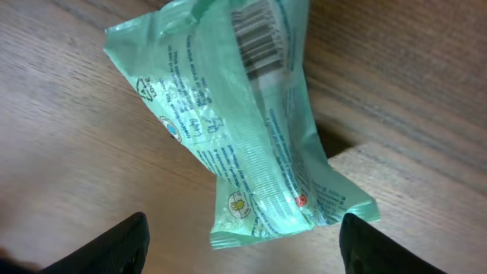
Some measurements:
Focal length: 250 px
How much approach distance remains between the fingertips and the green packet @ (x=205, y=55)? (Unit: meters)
0.006 m

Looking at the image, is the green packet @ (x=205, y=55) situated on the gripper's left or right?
left

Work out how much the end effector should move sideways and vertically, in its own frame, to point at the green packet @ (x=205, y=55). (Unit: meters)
left: 0.011 m, then up: 0.062 m

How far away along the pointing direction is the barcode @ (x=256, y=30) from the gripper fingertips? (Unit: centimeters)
0.5 cm

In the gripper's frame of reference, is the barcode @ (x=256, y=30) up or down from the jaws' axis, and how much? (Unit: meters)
up: 0.069 m

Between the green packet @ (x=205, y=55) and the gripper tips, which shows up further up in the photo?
the green packet @ (x=205, y=55)

